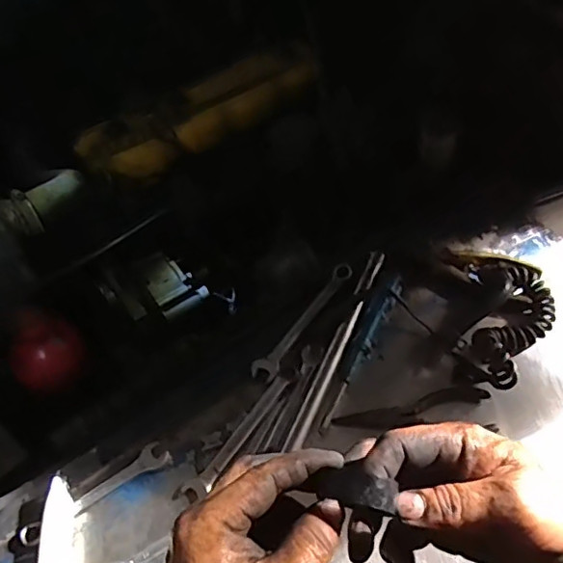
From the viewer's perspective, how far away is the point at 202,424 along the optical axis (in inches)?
21.74

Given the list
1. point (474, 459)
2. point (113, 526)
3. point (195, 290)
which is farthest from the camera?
point (195, 290)

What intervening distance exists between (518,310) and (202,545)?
468 millimetres

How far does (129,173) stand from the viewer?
898 mm

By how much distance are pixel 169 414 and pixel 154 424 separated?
0.02 meters

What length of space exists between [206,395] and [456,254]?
333 mm

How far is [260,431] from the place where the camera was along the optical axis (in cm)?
54.3

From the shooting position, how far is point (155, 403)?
1.896 feet

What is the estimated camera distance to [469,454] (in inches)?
12.07

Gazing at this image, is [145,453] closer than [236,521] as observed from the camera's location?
No

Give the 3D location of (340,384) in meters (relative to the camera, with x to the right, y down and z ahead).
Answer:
(0.060, 0.105, 0.560)

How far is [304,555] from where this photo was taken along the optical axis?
0.861 feet

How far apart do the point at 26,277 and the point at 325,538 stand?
0.56 metres

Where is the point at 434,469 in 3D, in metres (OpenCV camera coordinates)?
(0.086, 0.105, 0.309)

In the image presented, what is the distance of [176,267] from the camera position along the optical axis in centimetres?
90.9

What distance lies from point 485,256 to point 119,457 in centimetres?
45.1

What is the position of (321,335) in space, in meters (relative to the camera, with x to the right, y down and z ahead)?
(0.043, 0.058, 0.596)

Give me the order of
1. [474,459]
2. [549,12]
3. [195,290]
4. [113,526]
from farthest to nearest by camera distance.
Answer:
[195,290]
[549,12]
[113,526]
[474,459]

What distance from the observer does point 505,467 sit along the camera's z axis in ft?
0.98

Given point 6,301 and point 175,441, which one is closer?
point 175,441

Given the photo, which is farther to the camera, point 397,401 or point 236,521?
point 397,401

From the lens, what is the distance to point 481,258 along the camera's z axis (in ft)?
2.08

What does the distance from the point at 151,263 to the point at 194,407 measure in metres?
0.39
